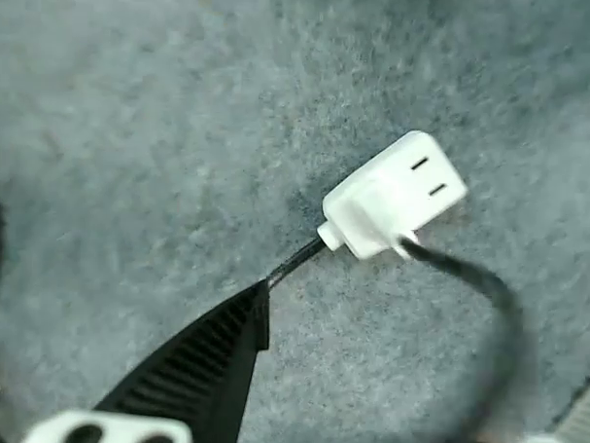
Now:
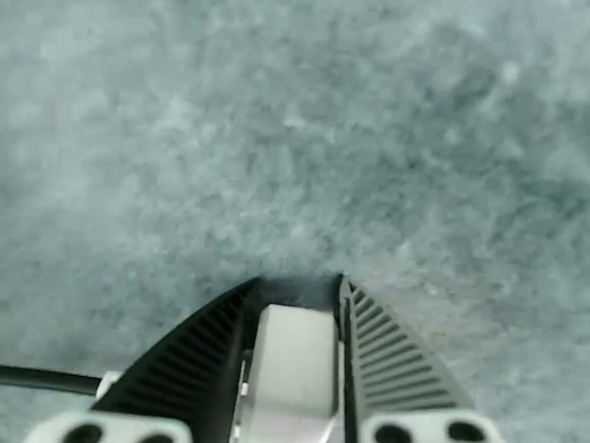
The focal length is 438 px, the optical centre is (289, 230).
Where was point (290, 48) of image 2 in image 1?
out of view
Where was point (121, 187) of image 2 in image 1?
out of view
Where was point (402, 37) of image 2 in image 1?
out of view
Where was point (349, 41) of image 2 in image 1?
out of view
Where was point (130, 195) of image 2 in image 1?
out of view
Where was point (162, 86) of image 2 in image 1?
out of view
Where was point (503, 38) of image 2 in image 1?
out of view
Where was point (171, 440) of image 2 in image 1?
on the gripper
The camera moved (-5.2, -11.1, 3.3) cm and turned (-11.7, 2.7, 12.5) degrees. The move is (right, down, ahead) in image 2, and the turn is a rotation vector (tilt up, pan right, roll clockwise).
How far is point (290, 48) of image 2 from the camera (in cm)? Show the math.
In image 1: out of view, so can't triangulate
Depth ≈ 9.1 cm
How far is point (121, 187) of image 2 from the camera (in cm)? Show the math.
In image 1: out of view, so can't triangulate
Depth ≈ 10.6 cm
